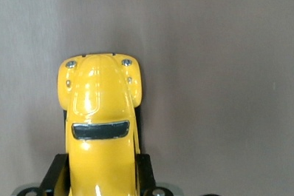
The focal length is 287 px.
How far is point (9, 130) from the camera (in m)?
0.173
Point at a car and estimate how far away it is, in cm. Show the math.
Position in the image: (101, 136)
Edge pixels: (66, 145), (138, 141)
Size in pixels = √((138 - 66)² + (145 - 141)²) = 72 px
Real size ≈ 3.8 cm
Depth = focal length · real size / size in pixels = 287 · 3.8 / 72 = 15.1 cm
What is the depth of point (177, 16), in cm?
17.3
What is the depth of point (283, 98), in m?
0.181
